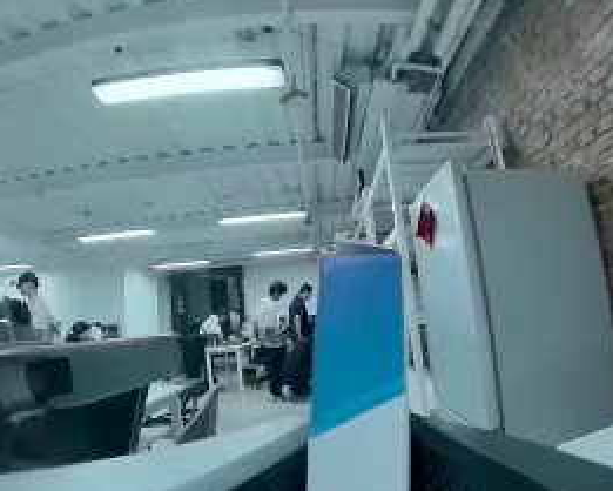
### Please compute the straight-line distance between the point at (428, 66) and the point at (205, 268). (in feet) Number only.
11.6

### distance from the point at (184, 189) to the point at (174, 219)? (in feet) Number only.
1.7

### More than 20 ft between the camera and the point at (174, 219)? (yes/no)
no

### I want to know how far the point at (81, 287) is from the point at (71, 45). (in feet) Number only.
12.3

